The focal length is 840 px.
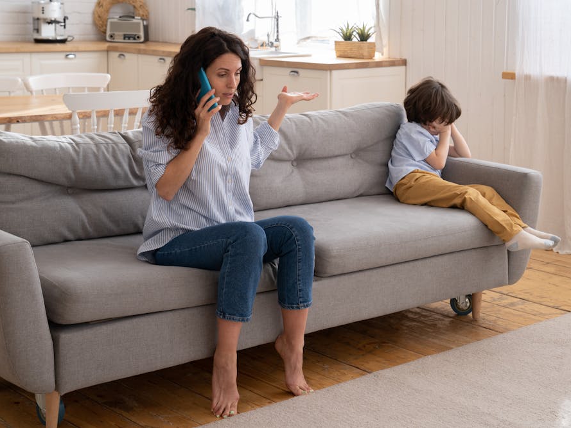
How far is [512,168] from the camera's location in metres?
3.14

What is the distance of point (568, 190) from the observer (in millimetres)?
4168

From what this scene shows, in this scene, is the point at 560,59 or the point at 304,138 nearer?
the point at 304,138

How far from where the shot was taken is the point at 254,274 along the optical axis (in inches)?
90.7

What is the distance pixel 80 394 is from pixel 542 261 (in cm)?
243

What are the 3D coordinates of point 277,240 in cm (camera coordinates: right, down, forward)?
(-2, 8, 242)

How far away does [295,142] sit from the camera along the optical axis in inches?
125

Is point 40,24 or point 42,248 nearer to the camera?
point 42,248

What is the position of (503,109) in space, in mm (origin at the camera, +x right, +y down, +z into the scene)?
(1180, -566, 4508)

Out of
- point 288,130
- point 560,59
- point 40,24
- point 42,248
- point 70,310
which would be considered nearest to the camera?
point 70,310

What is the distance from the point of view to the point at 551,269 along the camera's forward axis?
153 inches

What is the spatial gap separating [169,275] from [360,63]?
277 cm

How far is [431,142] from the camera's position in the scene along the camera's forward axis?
3293mm

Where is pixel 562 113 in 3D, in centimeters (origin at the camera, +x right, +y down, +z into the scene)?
(139, -51, 417)

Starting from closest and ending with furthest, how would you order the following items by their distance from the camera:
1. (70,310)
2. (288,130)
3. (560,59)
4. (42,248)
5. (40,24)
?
(70,310)
(42,248)
(288,130)
(560,59)
(40,24)

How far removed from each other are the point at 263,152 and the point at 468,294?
3.36 ft

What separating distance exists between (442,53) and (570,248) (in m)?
1.34

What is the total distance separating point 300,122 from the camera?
126 inches

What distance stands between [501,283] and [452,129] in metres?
0.68

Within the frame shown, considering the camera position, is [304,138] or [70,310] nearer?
[70,310]

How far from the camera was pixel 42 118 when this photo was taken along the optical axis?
3555 millimetres

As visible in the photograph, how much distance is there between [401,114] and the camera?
3465 millimetres

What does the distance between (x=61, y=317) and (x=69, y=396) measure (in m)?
0.46
